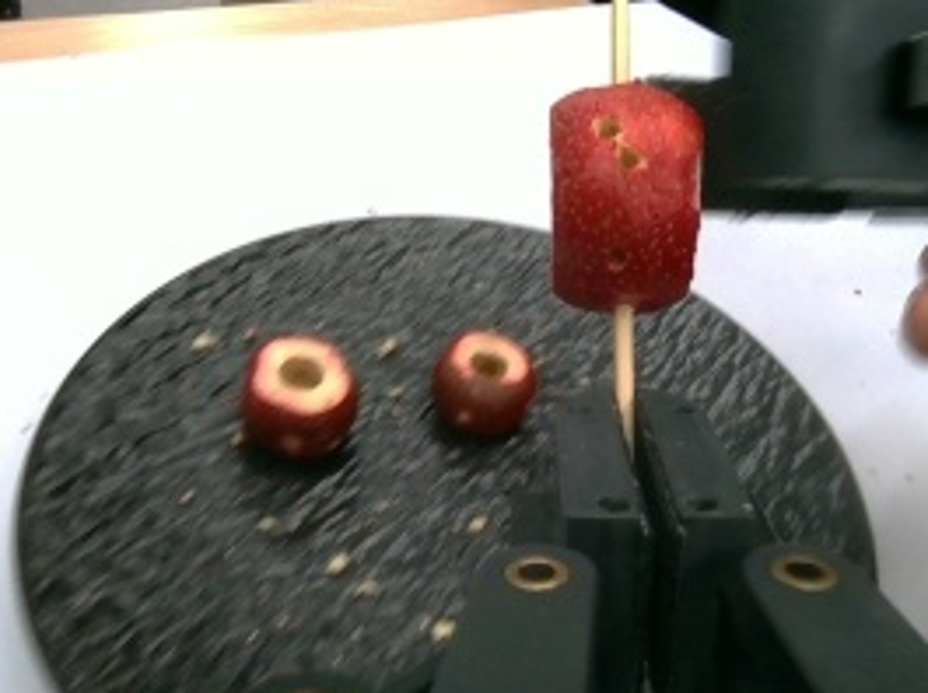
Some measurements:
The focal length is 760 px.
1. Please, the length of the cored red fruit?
25 millimeters.
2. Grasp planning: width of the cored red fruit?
17 millimeters.
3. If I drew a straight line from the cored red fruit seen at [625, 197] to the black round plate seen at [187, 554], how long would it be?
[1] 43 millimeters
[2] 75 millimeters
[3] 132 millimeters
3
